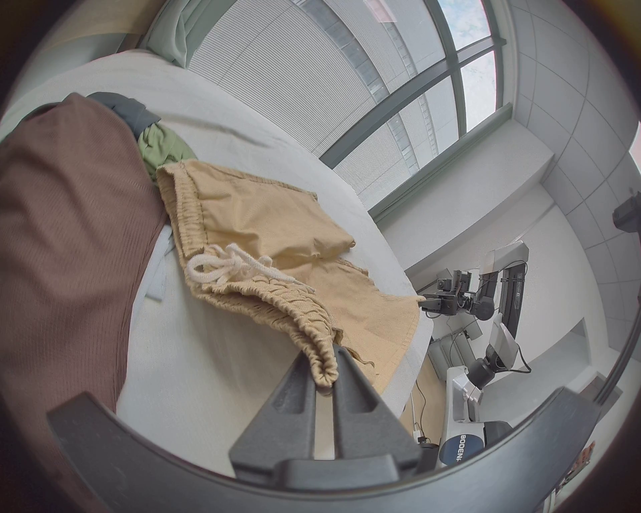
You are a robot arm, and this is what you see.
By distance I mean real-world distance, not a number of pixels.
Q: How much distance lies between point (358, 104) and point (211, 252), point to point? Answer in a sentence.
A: The straight-line distance between point (358, 104) and point (211, 252) is 158.3 cm.
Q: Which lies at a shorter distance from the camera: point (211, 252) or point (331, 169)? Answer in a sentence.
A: Between point (331, 169) and point (211, 252), the nearer to the camera turns out to be point (211, 252).
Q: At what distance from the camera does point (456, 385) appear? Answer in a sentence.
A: The distance between the lens and point (456, 385) is 32.6 cm.
